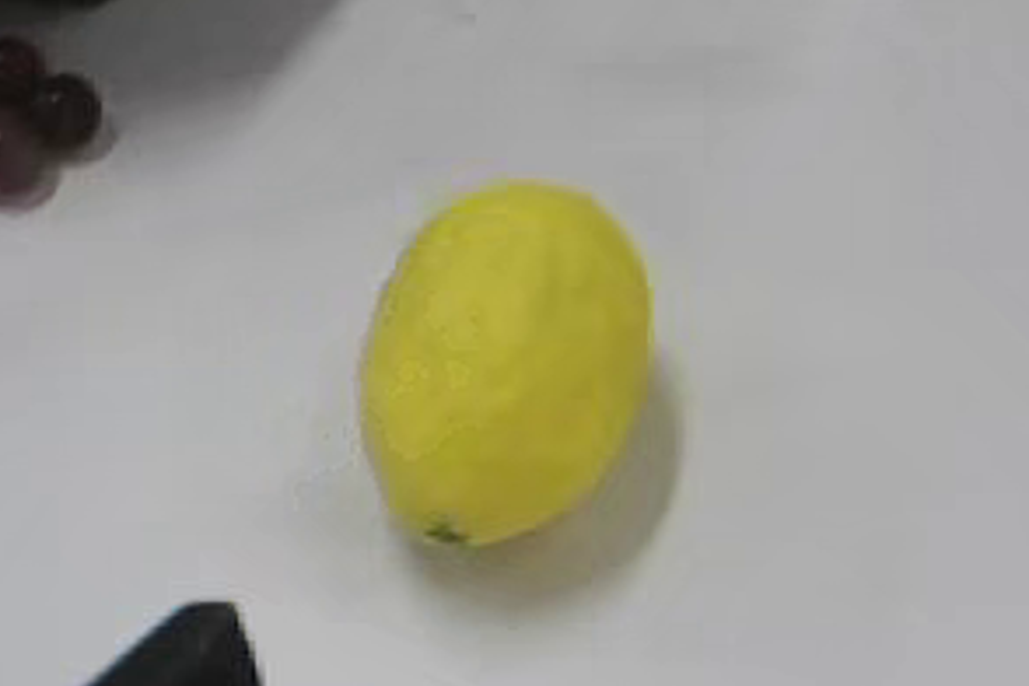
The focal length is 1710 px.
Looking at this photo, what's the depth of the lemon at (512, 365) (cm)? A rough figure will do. Close to 33 cm.
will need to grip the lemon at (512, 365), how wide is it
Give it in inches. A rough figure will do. Close to 2 in.
